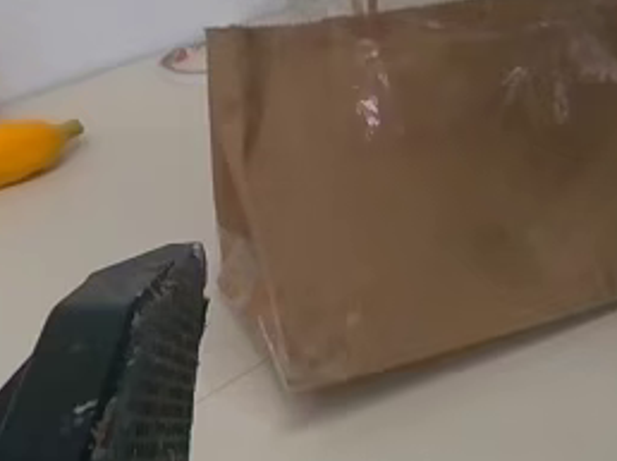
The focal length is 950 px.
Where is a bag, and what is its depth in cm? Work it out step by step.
Location: (467, 170)
Opposite edges: (436, 4), (490, 341)
Size in the image = √((490 − 436)² + (341 − 4)²) = 341 px
Actual size ≈ 12.3 cm
Distance = focal length × actual size / size in the image = 950 × 12.3 / 341 = 34.3 cm
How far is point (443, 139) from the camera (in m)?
0.34
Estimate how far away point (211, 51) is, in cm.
31.5
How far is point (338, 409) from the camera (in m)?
0.33
